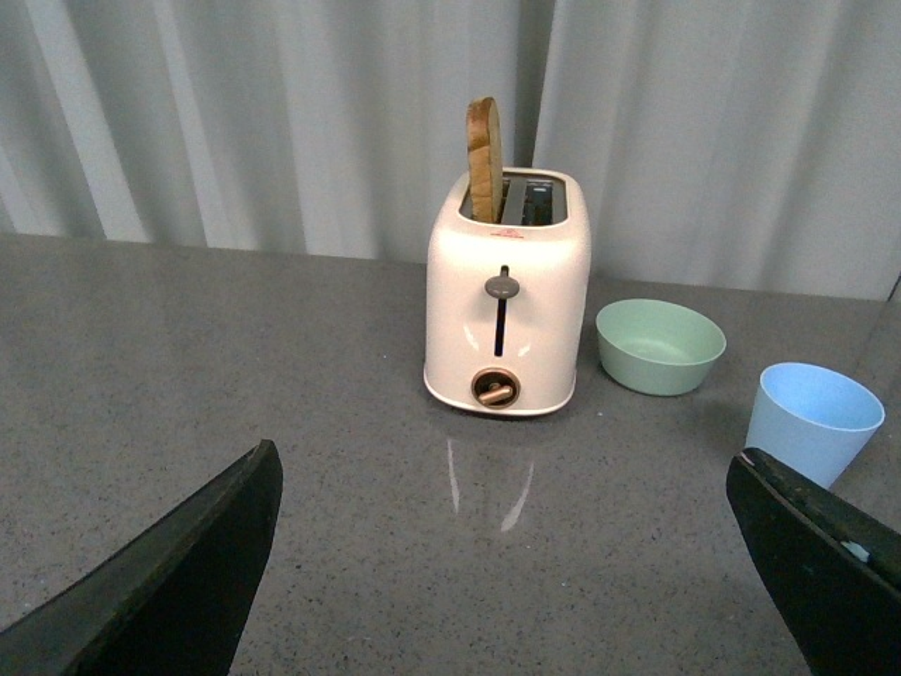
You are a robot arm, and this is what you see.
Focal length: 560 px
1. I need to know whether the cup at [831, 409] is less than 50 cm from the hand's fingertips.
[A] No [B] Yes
[B] Yes
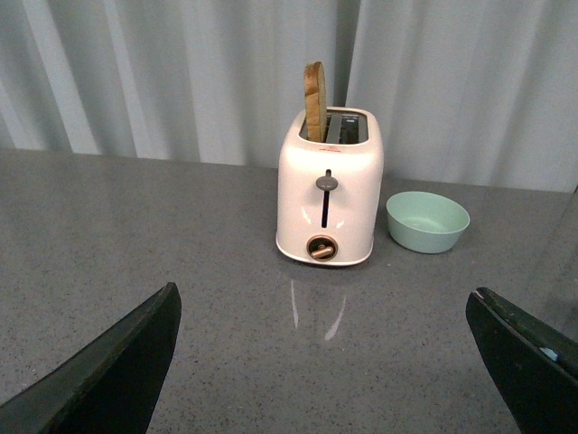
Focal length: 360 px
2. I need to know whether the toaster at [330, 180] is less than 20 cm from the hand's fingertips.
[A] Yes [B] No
[B] No
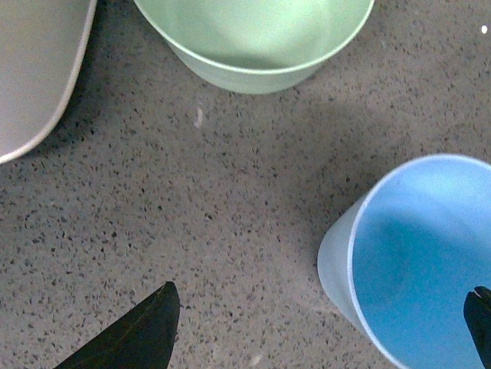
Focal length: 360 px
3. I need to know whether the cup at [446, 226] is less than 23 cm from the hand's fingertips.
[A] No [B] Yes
[B] Yes
